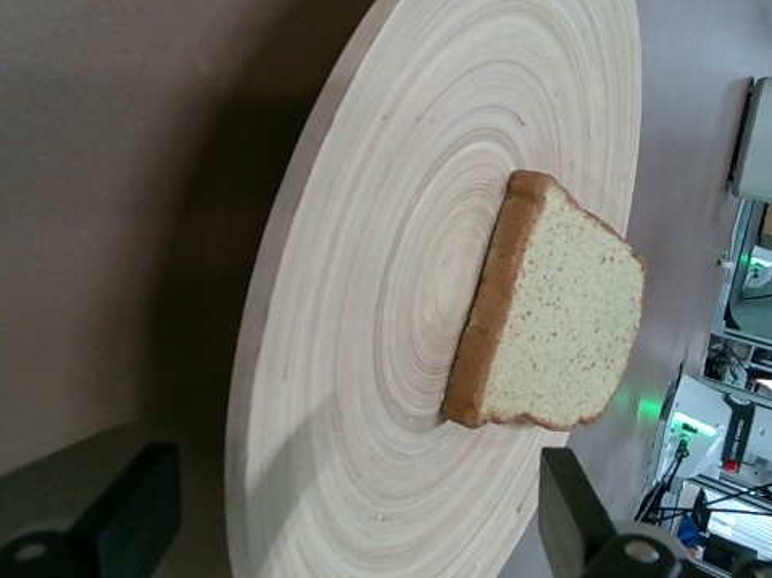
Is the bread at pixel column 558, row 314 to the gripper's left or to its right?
Right
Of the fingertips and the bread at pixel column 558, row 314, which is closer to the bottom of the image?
The fingertips
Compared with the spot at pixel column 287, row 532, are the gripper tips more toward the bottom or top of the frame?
Top
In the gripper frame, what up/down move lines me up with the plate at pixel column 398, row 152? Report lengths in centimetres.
Up 8.2 cm
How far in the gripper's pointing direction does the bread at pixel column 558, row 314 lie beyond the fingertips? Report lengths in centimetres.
~14.0 cm
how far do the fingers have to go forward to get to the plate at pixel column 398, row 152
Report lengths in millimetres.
~36 mm
